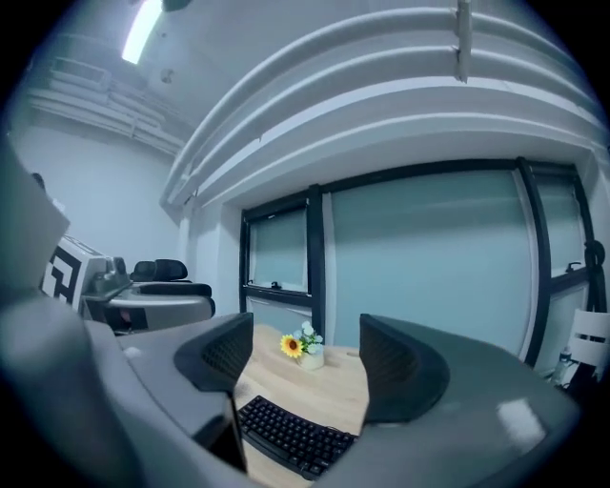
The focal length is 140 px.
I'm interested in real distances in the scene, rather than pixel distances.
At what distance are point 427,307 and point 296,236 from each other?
1.07 m

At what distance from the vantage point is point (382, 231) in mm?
883

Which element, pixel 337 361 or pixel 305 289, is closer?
pixel 337 361

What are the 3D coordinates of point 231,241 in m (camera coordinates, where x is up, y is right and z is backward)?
(0.002, -0.780, -1.398)

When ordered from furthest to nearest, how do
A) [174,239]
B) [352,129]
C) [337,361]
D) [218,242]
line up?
1. [174,239]
2. [218,242]
3. [352,129]
4. [337,361]

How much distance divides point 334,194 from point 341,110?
59.8 cm

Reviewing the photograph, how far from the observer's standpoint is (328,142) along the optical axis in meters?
0.76

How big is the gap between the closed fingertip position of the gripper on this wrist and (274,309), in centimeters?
132.1

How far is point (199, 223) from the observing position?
1.62 metres

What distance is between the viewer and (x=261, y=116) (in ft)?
2.06

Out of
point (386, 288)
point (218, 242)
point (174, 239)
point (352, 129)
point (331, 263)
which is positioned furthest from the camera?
point (174, 239)

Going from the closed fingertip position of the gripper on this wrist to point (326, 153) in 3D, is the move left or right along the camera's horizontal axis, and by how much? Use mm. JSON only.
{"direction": "right", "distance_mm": 126}

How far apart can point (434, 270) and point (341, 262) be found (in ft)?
1.99

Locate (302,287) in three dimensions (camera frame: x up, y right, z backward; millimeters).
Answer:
(-373, -28, -1142)

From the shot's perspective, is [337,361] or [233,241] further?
[233,241]

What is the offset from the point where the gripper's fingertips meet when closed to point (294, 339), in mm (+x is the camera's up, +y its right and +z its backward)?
(-322, -35, -381)

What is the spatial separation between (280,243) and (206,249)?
89.3 cm

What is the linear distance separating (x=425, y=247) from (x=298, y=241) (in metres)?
0.92

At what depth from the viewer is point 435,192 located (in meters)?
0.71

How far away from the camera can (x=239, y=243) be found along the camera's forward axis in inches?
58.32

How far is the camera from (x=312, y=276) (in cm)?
101.6

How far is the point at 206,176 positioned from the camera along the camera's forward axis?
3.589 feet

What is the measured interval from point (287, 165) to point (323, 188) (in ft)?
1.09

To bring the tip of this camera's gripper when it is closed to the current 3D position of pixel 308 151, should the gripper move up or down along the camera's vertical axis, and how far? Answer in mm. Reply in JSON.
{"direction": "up", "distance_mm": 633}

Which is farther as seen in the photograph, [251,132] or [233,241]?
[233,241]

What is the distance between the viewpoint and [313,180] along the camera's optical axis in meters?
1.01

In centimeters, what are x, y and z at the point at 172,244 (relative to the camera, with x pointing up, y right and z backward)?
(-3.7, -186.0, -157.0)
